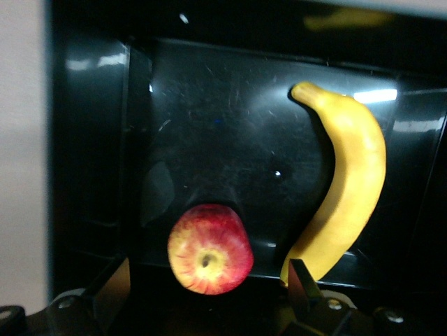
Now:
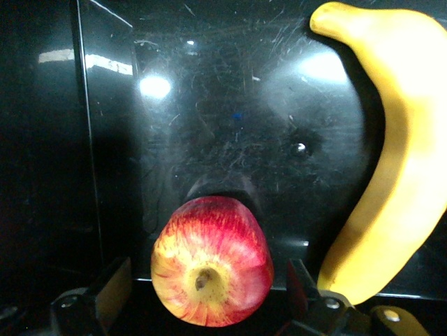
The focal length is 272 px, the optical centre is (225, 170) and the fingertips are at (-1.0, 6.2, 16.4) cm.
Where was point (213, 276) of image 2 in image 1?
[214, 259]
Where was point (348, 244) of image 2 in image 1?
[306, 244]
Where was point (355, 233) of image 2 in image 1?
[310, 236]
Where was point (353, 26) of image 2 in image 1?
[319, 100]
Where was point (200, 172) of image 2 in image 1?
[202, 185]
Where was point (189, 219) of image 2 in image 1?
[201, 219]
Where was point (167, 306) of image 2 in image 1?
[180, 278]
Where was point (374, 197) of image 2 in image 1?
[324, 212]
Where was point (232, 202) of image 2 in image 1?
[228, 209]
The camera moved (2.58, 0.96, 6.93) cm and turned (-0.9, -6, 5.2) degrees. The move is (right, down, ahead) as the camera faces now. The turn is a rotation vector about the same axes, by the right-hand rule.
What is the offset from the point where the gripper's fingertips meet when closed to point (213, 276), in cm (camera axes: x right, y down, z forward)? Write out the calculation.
Same point in image 1: (214, 259)
Lens distortion: small
Without the rotation = (214, 259) rotated by (0.9, 6, -5.2) degrees = (250, 254)
Shift in x = 250 - 213 = 37 px
Pixels from centre = 250 - 225 = 25 px
Depth = (focal length * move right - pixels from centre * move ahead) / shift = (272 * 2.58 - 25 * 6.93) / 37 = (701.76 - 173.25) / 37 = 528.51 / 37 = 14.3 cm
Right of the camera = (x - centre x) * depth / focal length = (213 - 225) * 14.3 / 272 = -0.6 cm
Down from the camera = (y - centre y) * depth / focal length = (276 - 170) * 14.3 / 272 = 5.6 cm
From the fingertips = (right, down, depth) - fingertips = (-0.6, 5.6, 14.3) - (-1.0, 6.2, 16.4) = (0.4, -0.6, -2.1) cm
If I closed now, would that point be between the fingertips? yes
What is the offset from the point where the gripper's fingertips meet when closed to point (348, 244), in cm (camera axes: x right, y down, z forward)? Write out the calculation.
Same point in image 1: (306, 244)
Lens distortion: small
Without the rotation = (306, 244) rotated by (0.9, 6, -5.2) degrees = (344, 233)
Shift in y = 233 - 244 = -11 px
Pixels from centre = 233 - 170 = 63 px
Depth = (focal length * move down - pixels from centre * move ahead) / shift = (272 * 0.96 - 63 * 6.93) / (-11) = (261.12 - 436.59) / (-11) = -175.47 / (-11) = 16.0 cm
Right of the camera = (x - centre x) * depth / focal length = (348 - 225) * 16.0 / 272 = 7.2 cm
Down from the camera = (y - centre y) * depth / focal length = (244 - 170) * 16.0 / 272 = 4.4 cm
From the fingertips = (right, down, depth) - fingertips = (7.2, 4.4, 16.0) - (-1.0, 6.2, 16.4) = (8.2, -1.8, -0.4) cm
If I closed now, would that point be between the fingertips? no
